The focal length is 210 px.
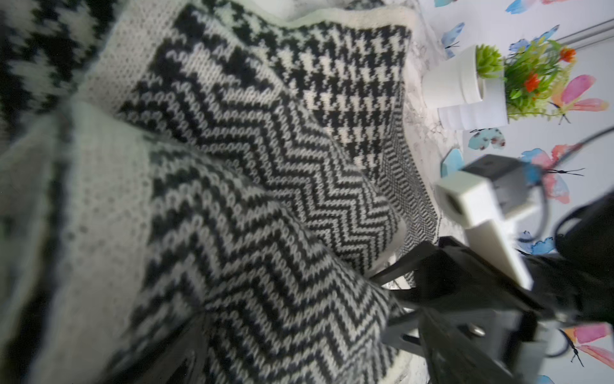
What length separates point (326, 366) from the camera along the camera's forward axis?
10.9 centimetres

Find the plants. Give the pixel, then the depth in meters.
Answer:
(531,73), 0.387 meters

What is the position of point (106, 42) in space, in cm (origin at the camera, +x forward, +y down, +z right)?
(10.4, -6.9, -9.9)

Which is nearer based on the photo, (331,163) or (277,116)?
(277,116)

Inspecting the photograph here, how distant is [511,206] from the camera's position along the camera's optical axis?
0.116m

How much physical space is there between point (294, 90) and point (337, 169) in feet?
0.205

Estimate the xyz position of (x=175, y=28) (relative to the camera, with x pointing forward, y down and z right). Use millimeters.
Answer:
(111, -81, -69)

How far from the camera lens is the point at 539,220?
22.98 inches

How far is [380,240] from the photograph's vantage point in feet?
0.617

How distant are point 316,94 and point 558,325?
0.707ft

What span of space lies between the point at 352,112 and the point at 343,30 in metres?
0.065

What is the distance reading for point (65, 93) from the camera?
0.098m

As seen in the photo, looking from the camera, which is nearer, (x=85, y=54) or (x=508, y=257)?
(x=85, y=54)

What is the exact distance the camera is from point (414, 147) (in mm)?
395

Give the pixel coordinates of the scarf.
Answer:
(265, 199)

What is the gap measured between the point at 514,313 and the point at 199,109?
22.4 cm

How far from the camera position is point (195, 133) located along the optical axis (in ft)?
0.400

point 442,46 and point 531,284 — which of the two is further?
point 442,46

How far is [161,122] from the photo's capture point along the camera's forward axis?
0.375 feet
